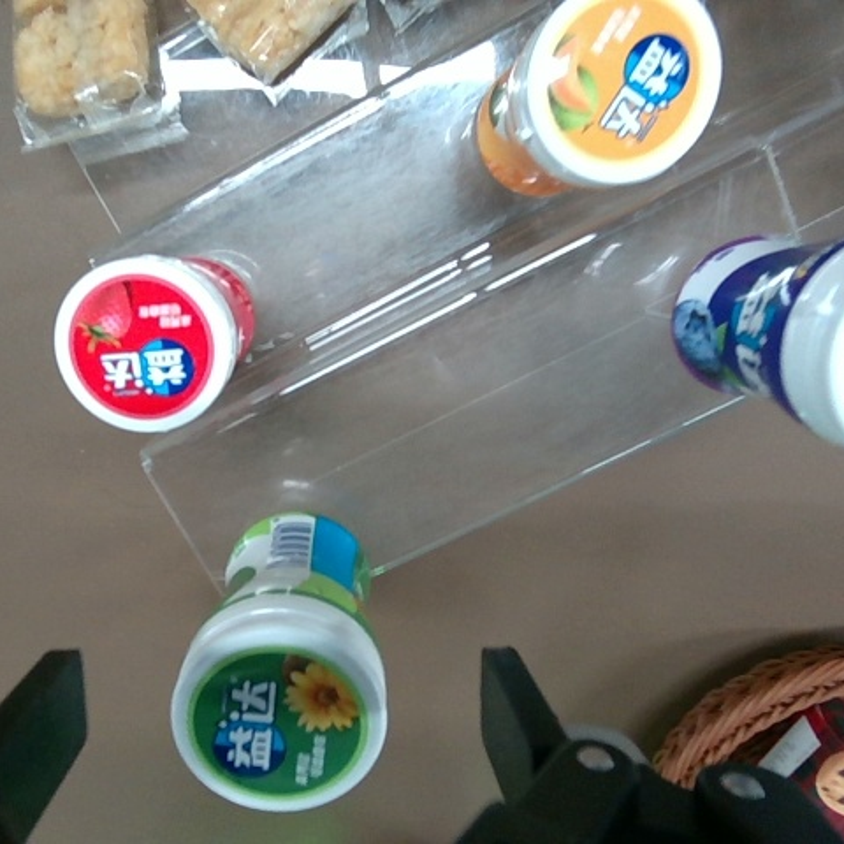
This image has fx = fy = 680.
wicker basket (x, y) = (783, 723)
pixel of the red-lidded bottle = (145, 340)
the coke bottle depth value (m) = Not in the image
